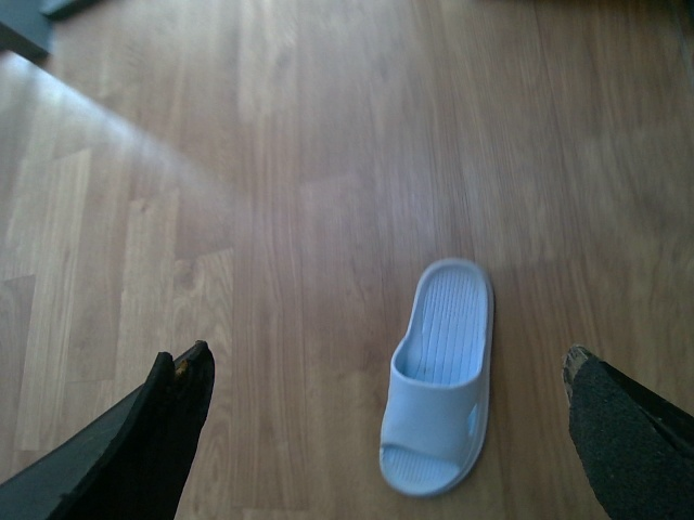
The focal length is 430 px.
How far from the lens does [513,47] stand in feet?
1.77

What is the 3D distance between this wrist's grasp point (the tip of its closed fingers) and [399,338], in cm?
40.7

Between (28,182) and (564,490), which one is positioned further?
(28,182)

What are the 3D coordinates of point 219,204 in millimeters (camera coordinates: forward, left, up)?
(678, 199, 96)

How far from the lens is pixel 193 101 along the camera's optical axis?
2.505ft

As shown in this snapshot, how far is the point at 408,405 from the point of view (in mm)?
436

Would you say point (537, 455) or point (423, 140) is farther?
point (423, 140)

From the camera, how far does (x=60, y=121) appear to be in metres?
0.92

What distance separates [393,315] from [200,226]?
353 millimetres

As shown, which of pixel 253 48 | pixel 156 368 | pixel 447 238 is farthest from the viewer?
pixel 253 48

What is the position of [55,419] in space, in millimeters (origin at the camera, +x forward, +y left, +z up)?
(706, 478, -254)

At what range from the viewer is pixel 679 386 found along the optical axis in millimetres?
391

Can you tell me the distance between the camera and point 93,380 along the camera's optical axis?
0.69 m

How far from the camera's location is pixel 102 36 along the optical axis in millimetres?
936

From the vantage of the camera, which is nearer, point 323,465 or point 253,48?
point 323,465

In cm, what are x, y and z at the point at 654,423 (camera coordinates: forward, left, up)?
(7.4, -5.3, -2.7)

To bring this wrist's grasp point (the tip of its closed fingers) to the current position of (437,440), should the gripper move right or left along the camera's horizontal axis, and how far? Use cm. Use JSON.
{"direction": "right", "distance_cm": 8.1}

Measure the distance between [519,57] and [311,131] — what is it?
11.56 inches

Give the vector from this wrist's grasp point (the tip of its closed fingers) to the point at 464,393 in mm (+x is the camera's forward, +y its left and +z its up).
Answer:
(324, -108, -105)

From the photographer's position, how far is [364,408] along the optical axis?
495mm

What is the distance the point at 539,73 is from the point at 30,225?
95.5 centimetres

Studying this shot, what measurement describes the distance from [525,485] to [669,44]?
0.49 m

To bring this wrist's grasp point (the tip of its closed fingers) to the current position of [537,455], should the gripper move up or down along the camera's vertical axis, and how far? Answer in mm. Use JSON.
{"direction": "down", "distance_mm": 163}

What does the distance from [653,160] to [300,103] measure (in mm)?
468

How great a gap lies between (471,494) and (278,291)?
33.0cm

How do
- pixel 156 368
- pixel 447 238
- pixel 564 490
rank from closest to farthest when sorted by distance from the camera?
pixel 156 368 → pixel 564 490 → pixel 447 238

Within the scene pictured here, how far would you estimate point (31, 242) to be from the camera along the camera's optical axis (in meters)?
0.85
